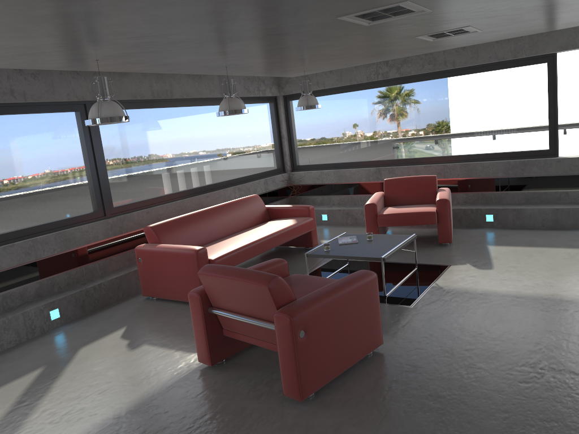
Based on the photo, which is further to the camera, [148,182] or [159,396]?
[148,182]

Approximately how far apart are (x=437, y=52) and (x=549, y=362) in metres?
5.66

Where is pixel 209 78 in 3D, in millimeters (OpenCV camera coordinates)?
(-1274, -2202, 7988)

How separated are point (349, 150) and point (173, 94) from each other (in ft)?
11.3

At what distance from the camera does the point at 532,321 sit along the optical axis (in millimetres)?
4290

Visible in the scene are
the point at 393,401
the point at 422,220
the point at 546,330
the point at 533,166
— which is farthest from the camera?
the point at 533,166

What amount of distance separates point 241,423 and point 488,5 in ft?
12.1

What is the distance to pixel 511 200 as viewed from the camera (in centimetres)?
778

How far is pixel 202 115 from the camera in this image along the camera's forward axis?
8.07 metres

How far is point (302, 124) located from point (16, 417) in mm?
7221

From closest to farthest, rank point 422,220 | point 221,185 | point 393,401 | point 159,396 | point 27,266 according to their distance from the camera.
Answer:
point 393,401 → point 159,396 → point 27,266 → point 422,220 → point 221,185

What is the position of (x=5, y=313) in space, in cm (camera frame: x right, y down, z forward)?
(-296, 100, 522)

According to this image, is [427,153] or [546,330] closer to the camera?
[546,330]

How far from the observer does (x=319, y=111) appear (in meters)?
9.46

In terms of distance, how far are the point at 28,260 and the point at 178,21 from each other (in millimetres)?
3551

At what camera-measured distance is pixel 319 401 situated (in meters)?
3.44

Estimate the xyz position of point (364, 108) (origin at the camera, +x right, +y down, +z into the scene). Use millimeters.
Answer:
(1340, -1937, 8969)

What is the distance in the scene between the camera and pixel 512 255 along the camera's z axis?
20.3 feet

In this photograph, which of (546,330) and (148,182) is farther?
(148,182)

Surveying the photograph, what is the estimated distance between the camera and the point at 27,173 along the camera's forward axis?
5694mm

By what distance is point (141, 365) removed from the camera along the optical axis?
170 inches

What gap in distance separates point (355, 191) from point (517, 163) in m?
2.76

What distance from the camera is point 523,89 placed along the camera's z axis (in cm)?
753
